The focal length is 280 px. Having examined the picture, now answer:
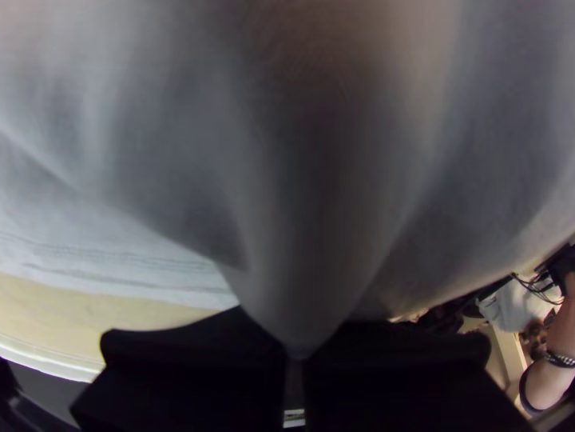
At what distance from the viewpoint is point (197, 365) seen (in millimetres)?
40

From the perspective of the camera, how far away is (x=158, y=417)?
3.0cm

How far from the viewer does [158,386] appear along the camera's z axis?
3.5cm

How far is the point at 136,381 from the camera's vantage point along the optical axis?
3.5 centimetres

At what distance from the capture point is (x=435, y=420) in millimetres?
30
